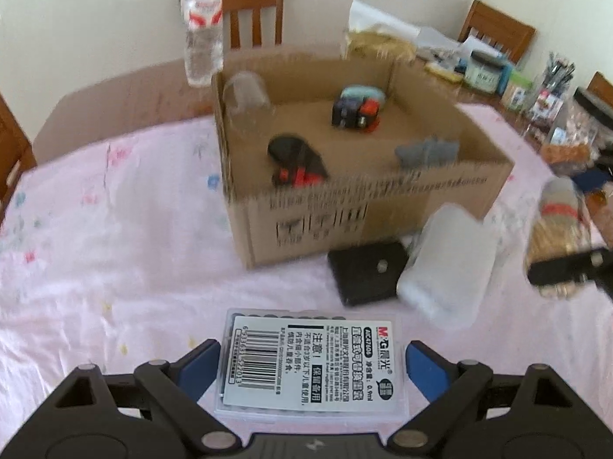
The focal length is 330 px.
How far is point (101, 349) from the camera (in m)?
0.20
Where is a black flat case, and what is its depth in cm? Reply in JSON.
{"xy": [367, 275], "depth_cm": 25.3}
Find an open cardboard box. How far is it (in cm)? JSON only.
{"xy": [362, 210], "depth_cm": 23.7}
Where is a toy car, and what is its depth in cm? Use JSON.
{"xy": [356, 109], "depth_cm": 33.7}
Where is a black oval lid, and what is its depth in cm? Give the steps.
Pixel: (294, 153)
Endpoints: (273, 163), (319, 155)
Apparent span = sqrt((319 - 273)**2 + (163 - 155)**2) = 47 px
Actual span ~ 4.5 cm
Depth = focal length * actual span / apparent span = 330 * 4.5 / 47 = 31.6 cm
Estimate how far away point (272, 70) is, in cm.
35.0
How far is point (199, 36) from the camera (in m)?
0.37
